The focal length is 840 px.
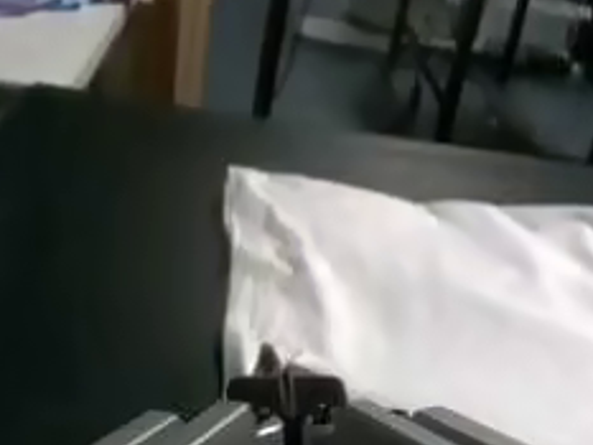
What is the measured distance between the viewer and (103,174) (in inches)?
21.55

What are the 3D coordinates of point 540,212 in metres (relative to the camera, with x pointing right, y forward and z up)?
(0.169, 0.590, 0.008)

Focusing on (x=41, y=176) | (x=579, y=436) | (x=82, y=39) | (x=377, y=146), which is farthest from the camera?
(x=82, y=39)

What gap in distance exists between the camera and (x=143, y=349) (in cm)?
40.0

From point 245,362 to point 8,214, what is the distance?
0.181m

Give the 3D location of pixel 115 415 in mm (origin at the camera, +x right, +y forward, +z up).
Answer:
(-78, 360, -83)

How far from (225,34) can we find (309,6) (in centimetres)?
79.2

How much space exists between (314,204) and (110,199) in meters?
0.131

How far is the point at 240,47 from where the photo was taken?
11.087 ft

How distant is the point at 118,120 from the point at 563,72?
11.641ft

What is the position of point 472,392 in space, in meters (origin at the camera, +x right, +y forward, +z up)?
(0.084, 0.414, -0.082)

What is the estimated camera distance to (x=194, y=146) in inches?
23.80

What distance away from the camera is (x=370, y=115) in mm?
2955

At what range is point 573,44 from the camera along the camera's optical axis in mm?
4063

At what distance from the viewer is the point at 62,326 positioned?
40.4 cm

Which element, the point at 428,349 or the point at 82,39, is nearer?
the point at 428,349

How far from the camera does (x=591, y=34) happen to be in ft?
13.245

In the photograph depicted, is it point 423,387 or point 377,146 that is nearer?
point 423,387

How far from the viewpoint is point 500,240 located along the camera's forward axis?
54.7cm

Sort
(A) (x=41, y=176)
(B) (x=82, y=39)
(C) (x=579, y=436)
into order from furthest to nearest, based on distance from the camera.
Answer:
(B) (x=82, y=39) → (A) (x=41, y=176) → (C) (x=579, y=436)

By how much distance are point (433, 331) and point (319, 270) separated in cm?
7.5

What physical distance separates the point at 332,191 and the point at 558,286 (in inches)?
6.15
